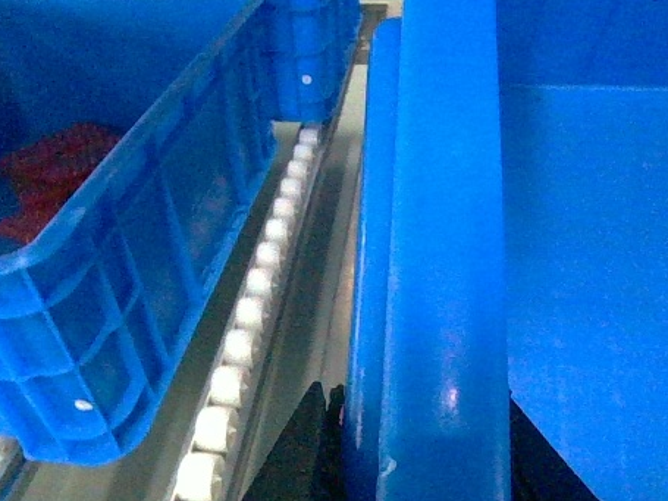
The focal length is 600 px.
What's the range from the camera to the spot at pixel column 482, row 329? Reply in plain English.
Looking through the camera, the spot at pixel column 482, row 329 is about 3.0 in away.
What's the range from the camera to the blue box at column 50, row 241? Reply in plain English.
Looking through the camera, the blue box at column 50, row 241 is about 11.1 in away.
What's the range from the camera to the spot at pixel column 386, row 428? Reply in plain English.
Looking through the camera, the spot at pixel column 386, row 428 is about 2.8 in away.
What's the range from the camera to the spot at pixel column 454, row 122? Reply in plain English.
Looking through the camera, the spot at pixel column 454, row 122 is about 3.5 in away.
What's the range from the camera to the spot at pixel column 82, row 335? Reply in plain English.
Looking through the camera, the spot at pixel column 82, row 335 is about 12.6 in away.
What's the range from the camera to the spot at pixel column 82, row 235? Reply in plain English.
Looking through the camera, the spot at pixel column 82, row 235 is about 12.1 in away.
